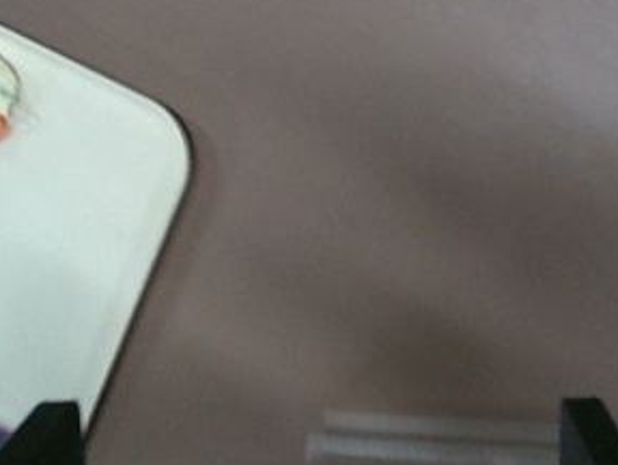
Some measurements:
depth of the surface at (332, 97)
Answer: ~41.3 centimetres
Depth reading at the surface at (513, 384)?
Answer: ~40.6 centimetres
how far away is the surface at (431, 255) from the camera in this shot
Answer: ~41.0 centimetres
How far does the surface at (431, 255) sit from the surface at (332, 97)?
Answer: ~9.2 centimetres
